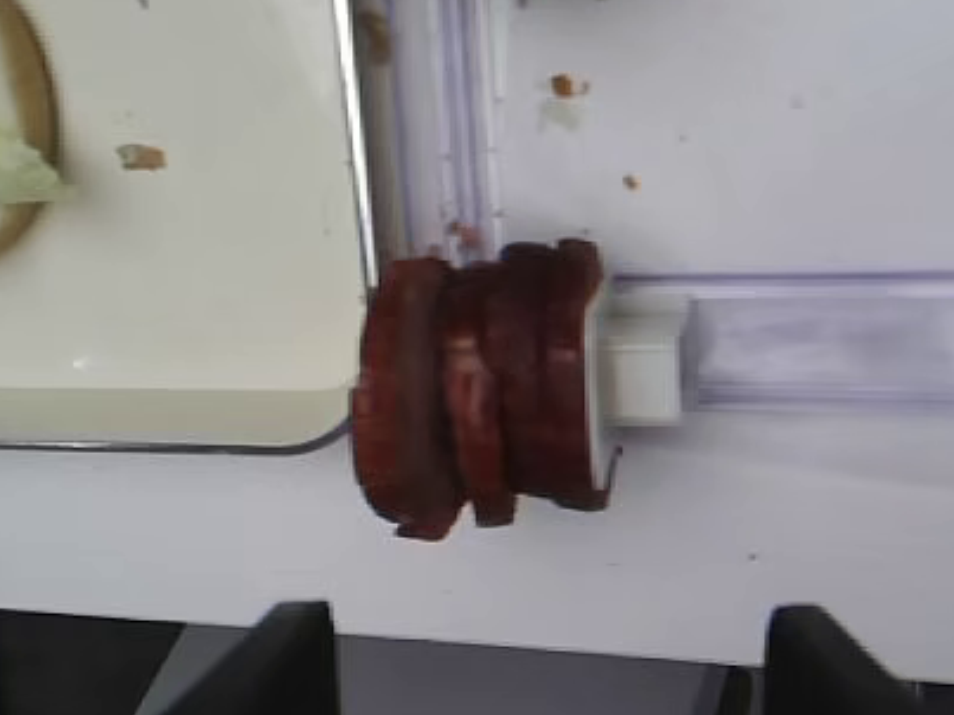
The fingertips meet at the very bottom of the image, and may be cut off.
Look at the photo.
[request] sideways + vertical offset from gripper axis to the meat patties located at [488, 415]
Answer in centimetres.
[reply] 1.3 to the left and 2.1 down
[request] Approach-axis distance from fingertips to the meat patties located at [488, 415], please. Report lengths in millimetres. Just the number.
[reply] 121
